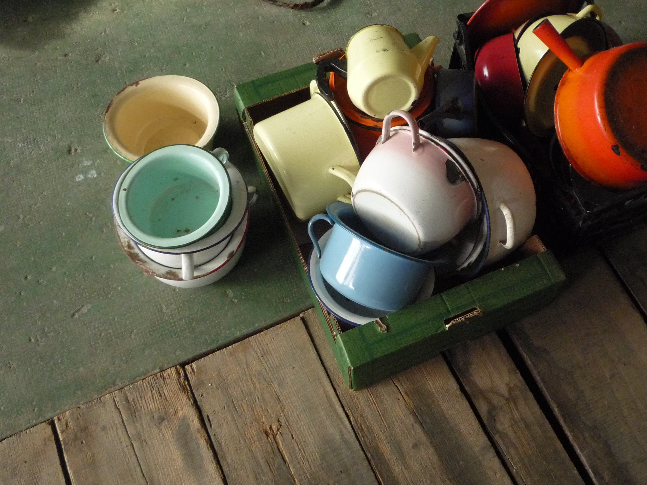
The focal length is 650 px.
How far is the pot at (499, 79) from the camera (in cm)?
131.9
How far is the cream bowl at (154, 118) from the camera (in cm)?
134.2
